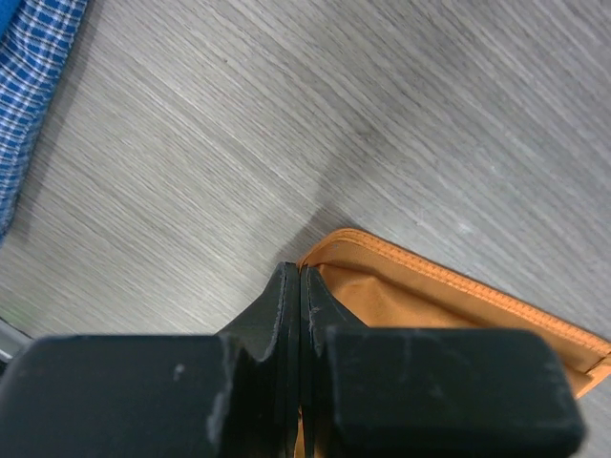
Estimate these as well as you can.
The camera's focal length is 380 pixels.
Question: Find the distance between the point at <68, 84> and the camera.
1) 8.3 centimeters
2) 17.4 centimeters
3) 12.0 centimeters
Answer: 2

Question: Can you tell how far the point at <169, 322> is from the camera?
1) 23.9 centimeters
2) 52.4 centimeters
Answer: 1

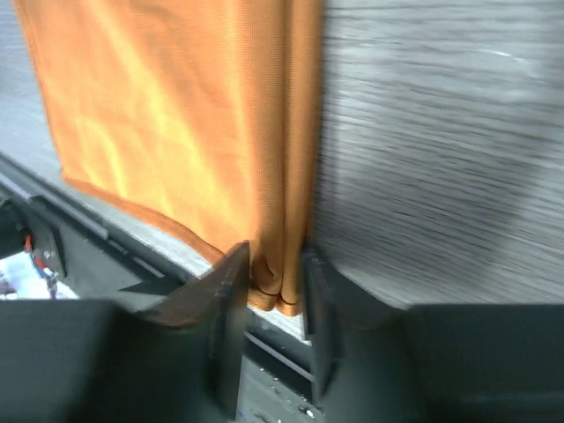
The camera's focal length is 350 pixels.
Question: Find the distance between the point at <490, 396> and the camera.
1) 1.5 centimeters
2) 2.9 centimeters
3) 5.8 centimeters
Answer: 2

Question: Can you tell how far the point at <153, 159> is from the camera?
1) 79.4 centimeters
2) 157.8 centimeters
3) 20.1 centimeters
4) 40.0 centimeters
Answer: 3

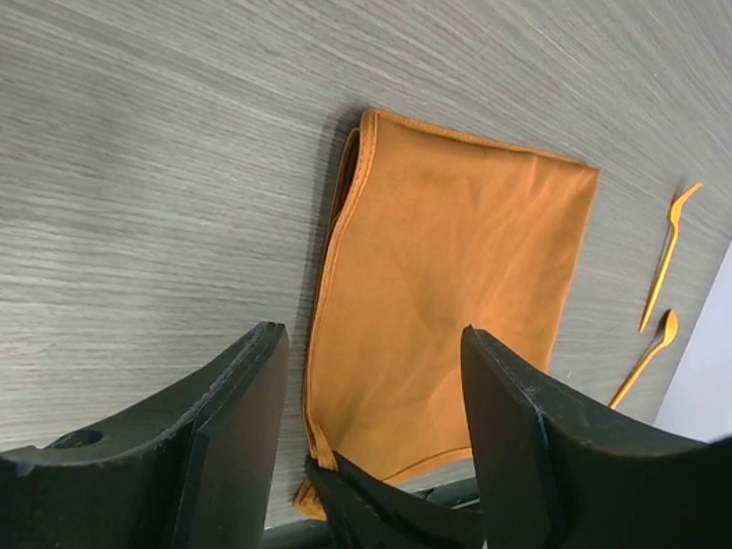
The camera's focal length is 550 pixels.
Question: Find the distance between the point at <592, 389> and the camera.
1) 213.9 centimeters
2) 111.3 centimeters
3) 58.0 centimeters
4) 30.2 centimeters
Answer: 3

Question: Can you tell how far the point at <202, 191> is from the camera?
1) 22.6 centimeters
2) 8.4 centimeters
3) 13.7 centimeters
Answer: 1

